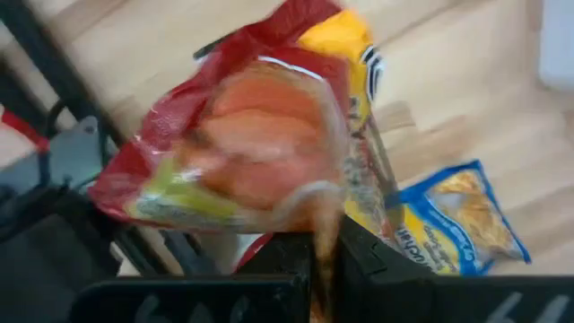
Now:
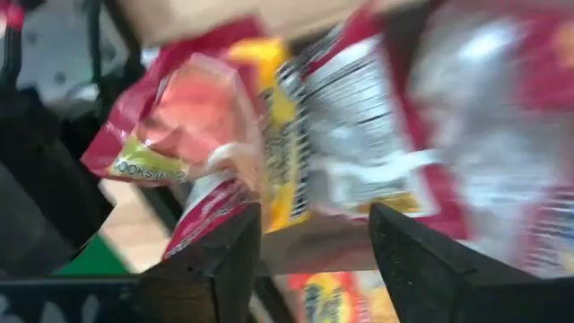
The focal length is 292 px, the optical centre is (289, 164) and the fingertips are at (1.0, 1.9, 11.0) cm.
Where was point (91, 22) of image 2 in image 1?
[100, 139]
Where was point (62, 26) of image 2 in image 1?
[73, 144]
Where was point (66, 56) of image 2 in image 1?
[75, 163]
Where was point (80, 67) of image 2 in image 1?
[87, 168]
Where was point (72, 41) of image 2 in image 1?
[81, 153]
